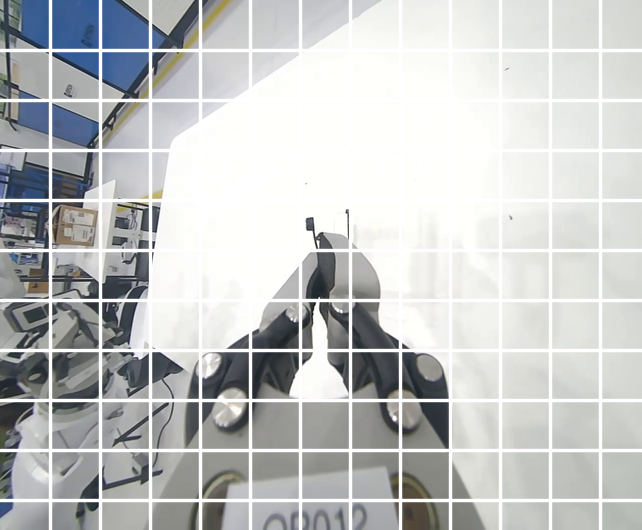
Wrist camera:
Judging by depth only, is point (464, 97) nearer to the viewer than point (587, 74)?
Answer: No.
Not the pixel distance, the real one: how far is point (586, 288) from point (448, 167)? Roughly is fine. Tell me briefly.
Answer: distance from point (586, 288) to point (448, 167) is roughly 14 cm
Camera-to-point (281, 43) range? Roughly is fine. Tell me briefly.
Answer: The depth of point (281, 43) is 137 cm.
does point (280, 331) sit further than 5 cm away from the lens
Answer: Yes.
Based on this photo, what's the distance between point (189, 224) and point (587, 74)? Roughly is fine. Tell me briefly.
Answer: The distance from point (189, 224) to point (587, 74) is 64 cm.
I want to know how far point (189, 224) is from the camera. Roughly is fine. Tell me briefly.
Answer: The scene depth at point (189, 224) is 53 cm.
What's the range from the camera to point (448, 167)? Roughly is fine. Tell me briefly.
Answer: The distance from the camera to point (448, 167) is 23 cm.
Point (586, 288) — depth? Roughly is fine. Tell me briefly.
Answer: Point (586, 288) lies at roughly 17 cm from the camera.
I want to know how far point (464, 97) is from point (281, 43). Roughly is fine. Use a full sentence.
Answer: A string stretched from point (464, 97) to point (281, 43) would measure 166 cm.
